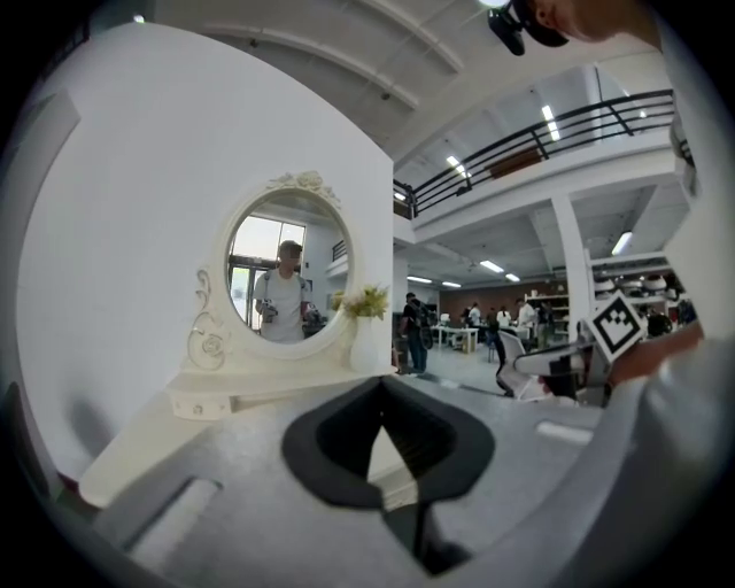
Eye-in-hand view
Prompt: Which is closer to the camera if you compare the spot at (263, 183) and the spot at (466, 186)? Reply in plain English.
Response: the spot at (263, 183)

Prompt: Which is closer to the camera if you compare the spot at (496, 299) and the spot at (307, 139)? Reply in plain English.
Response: the spot at (307, 139)

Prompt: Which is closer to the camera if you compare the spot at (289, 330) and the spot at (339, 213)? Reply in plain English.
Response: the spot at (289, 330)

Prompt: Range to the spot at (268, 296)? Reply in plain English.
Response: 62.7cm.

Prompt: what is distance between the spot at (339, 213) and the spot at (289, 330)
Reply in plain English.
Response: Just about 57.3cm.

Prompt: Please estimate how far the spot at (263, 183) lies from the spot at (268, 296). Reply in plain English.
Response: My estimate is 47.5cm.

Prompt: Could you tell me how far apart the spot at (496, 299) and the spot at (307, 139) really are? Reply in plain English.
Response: About 744.4cm.

